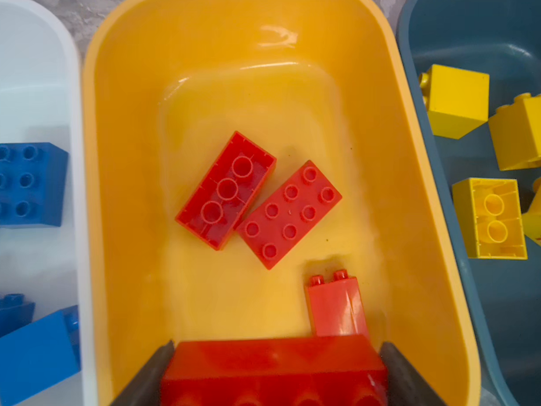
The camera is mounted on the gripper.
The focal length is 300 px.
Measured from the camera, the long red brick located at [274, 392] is 8.0 centimetres away.
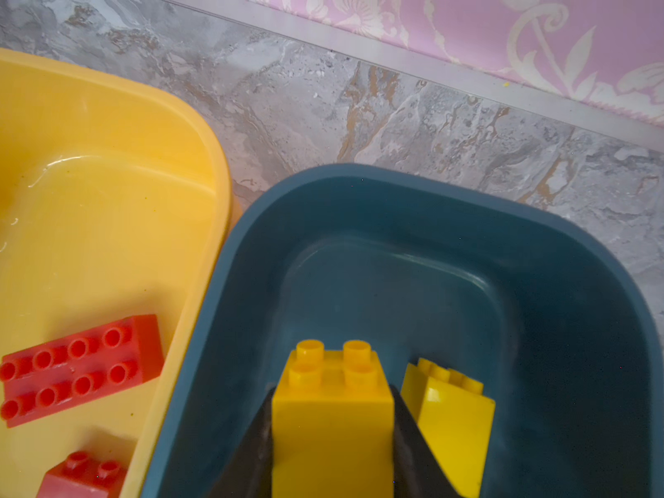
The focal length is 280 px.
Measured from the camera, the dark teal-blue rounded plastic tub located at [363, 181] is 11.0 centimetres away.
